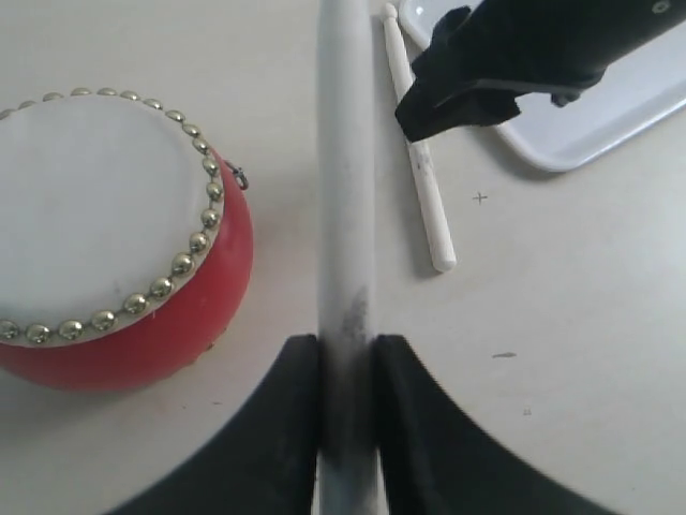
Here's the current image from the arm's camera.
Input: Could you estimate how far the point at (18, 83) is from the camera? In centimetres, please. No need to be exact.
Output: Looks like 38 cm.
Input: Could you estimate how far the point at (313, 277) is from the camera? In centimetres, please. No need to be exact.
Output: Looks like 32 cm.
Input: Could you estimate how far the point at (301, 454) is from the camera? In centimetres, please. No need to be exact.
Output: Looks like 8 cm.
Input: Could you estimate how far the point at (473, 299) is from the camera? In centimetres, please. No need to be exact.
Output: Looks like 32 cm.
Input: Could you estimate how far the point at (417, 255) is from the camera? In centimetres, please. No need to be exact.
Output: Looks like 33 cm.
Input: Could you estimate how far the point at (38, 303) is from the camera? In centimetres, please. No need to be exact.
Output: Looks like 20 cm.
